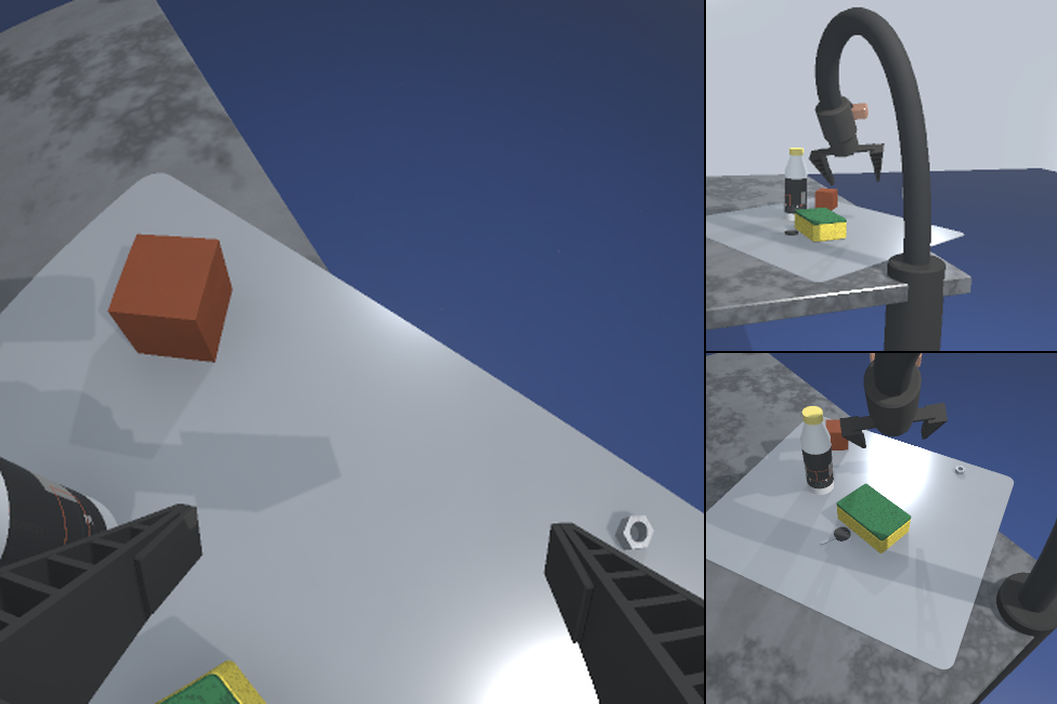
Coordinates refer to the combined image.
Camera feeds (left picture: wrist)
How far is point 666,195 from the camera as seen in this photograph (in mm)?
1249

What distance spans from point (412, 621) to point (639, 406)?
0.96 meters

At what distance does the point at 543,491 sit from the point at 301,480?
11.3 cm

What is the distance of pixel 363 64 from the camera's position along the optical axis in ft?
4.63

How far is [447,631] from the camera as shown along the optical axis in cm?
18.9

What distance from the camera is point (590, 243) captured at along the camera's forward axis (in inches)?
44.69

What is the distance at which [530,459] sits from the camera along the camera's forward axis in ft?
0.74

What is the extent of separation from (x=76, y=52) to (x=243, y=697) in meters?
0.51

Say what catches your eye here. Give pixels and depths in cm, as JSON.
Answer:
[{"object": "block", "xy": [173, 297], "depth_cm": 20.5}, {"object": "nut", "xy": [642, 532], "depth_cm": 20.4}]

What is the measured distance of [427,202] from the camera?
3.791 ft

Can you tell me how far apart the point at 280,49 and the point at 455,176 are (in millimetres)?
785

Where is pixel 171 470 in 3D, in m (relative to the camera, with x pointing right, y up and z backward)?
(-0.083, -0.054, -0.215)

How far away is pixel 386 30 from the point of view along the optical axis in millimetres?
1527

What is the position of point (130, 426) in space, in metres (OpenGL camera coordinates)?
(-0.107, -0.035, -0.223)

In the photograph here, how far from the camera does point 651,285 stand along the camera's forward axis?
109.4 cm
